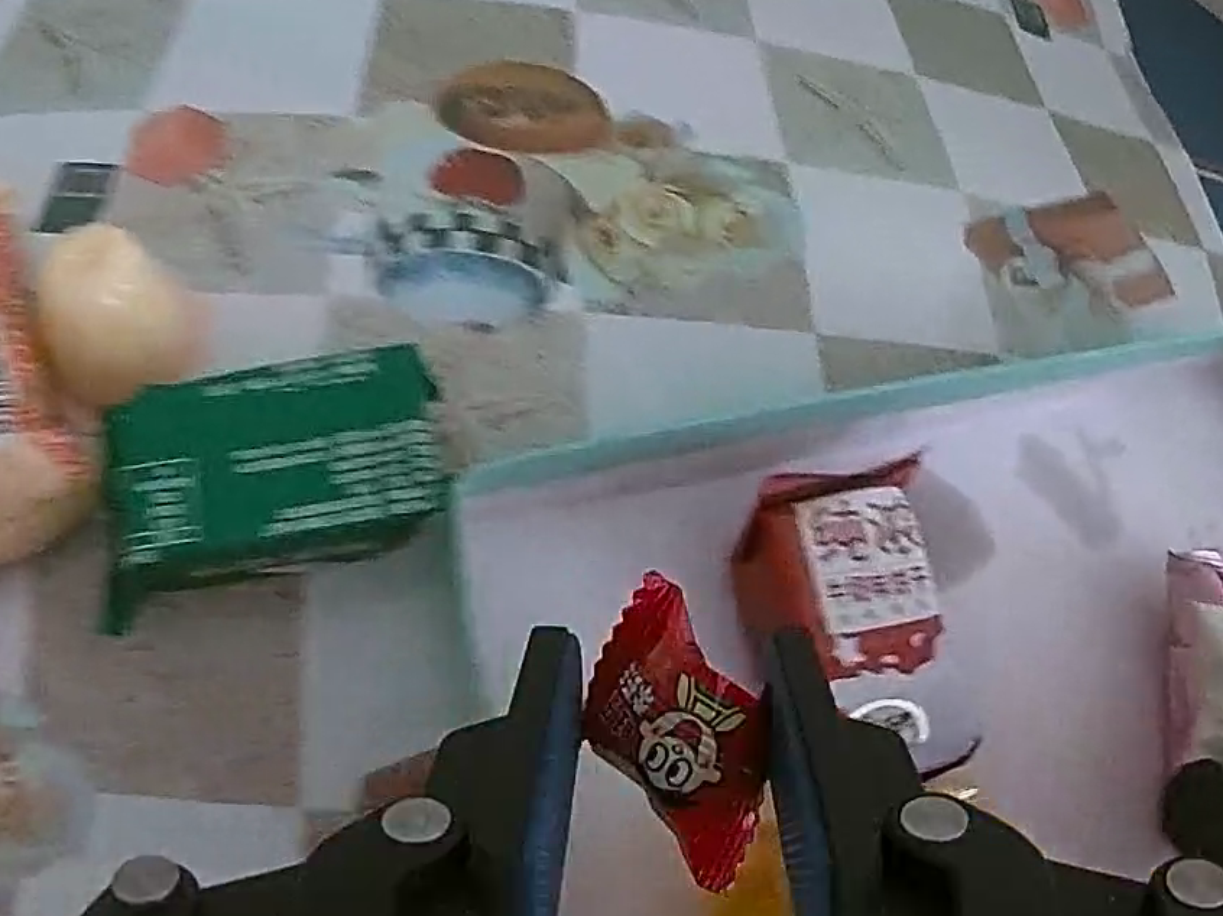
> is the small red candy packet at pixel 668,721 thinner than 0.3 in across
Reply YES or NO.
NO
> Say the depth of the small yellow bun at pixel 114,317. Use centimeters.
16.5
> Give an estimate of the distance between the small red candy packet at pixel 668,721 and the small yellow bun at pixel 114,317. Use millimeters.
144
